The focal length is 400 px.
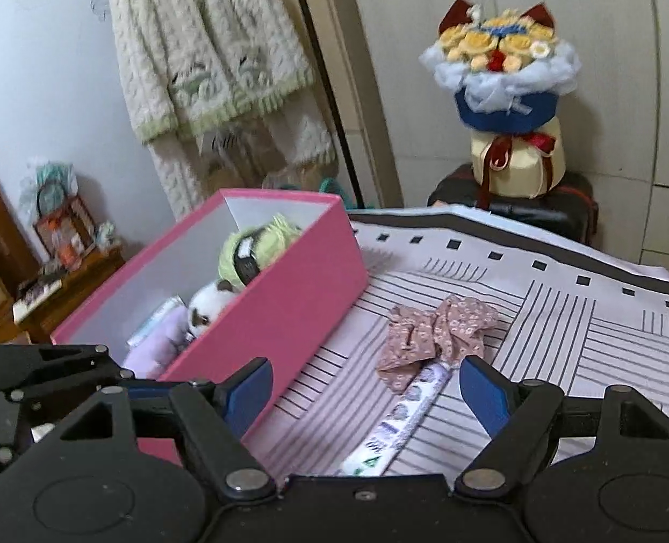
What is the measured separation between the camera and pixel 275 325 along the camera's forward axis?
1.083ft

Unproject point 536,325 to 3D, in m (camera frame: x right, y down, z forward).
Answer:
(0.182, 0.049, 0.329)

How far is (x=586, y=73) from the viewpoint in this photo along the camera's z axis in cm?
63.7

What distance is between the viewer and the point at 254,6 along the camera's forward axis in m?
0.954

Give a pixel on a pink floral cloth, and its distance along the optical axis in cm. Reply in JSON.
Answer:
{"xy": [437, 334], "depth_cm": 29.8}

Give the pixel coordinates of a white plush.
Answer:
(209, 308)

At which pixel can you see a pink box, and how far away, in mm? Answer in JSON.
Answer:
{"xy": [284, 310], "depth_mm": 335}

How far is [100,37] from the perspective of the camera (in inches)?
46.22

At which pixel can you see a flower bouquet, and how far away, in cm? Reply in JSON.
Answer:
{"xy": [504, 85], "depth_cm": 54.0}

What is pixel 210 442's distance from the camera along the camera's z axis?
0.220 feet

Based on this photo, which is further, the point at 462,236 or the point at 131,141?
the point at 131,141

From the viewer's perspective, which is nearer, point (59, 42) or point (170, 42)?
point (170, 42)

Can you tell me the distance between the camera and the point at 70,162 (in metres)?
1.275

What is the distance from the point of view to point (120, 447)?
0.060 metres

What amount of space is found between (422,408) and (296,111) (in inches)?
44.91

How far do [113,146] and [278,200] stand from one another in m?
1.339

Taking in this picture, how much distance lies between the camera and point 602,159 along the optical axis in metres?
0.728

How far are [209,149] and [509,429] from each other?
166.1 centimetres

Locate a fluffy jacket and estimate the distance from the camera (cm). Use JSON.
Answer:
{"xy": [203, 31], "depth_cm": 91.3}

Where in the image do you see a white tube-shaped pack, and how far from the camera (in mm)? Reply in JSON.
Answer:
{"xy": [405, 420], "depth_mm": 286}

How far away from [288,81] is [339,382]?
3.240 ft

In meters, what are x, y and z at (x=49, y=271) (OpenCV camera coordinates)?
(-0.999, -0.002, 1.140)

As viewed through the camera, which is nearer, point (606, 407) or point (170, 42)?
point (606, 407)
